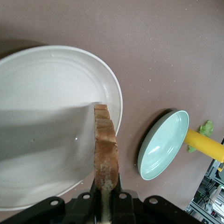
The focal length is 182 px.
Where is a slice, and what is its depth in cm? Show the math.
Pixel: (106, 149)
Endpoints: (95, 147), (117, 147)
Size in pixels = 117 - 95 = 22 px
Real size: about 1.6 cm
Depth = focal length * real size / size in pixels = 182 * 1.6 / 22 = 13.2 cm
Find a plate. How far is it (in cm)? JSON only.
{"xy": [24, 130], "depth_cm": 19.3}
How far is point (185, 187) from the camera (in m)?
1.014
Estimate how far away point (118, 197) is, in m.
0.116
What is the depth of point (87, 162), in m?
0.271
